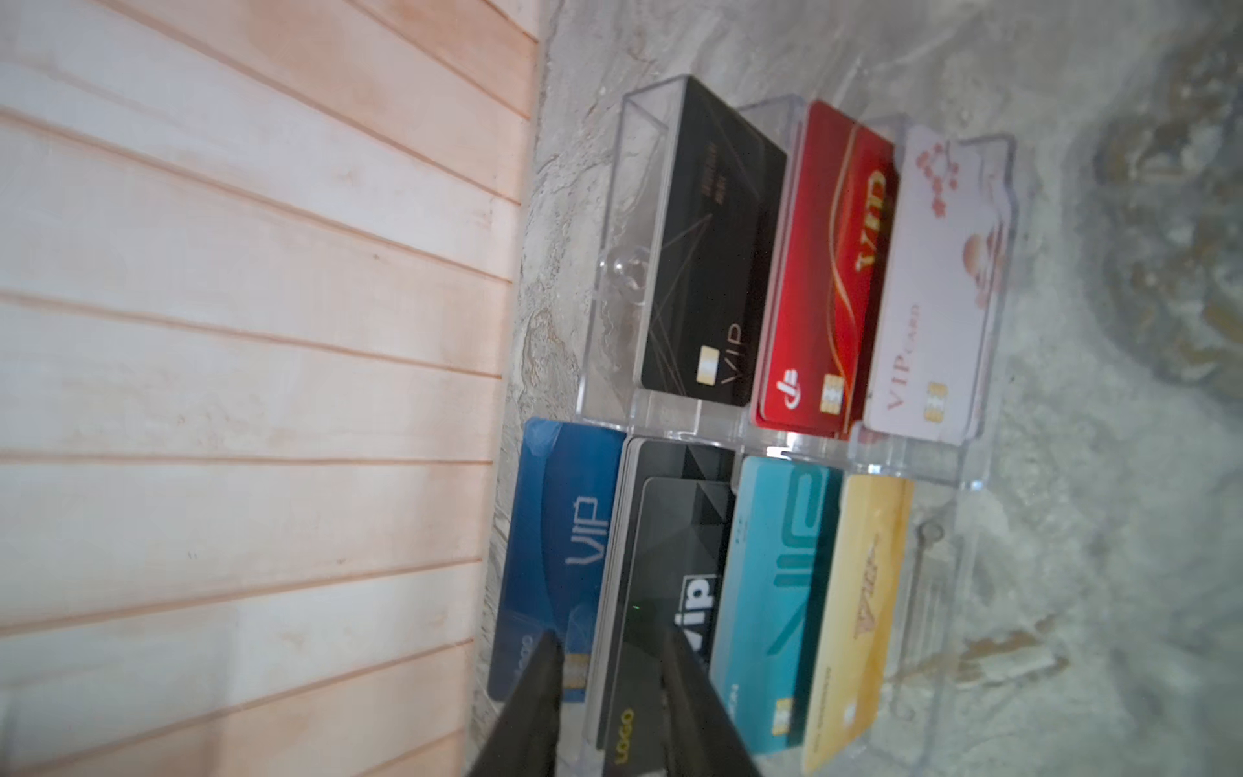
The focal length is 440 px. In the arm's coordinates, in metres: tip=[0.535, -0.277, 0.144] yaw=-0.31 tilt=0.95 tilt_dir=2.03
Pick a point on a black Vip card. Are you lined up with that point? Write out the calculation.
Black Vip card: pixel (672, 572)
Going straight down, the gripper lands at: (723, 601)
Gap right in the picture ≈ -0.010 m
Gap up in the picture ≈ 0.007 m
Picture right, in the arm's axes = (cos(yaw), sin(yaw)) = (cos(-0.31), sin(-0.31)) = (0.952, -0.305)
Picture up, in the arm's axes = (-sin(yaw), cos(yaw)) = (0.305, 0.952)
Move = gap right × picture right + gap up × picture up = -0.010 × (0.952, -0.305) + 0.007 × (0.305, 0.952) = (-0.007, 0.010) m
Target = tip + move = (0.535, -0.277) + (-0.007, 0.010) = (0.528, -0.267) m
Distance to move = √((-0.007)² + 0.010²) = 0.012 m
Lined up (within 0.02 m)? 0.012 < 0.02, so yes
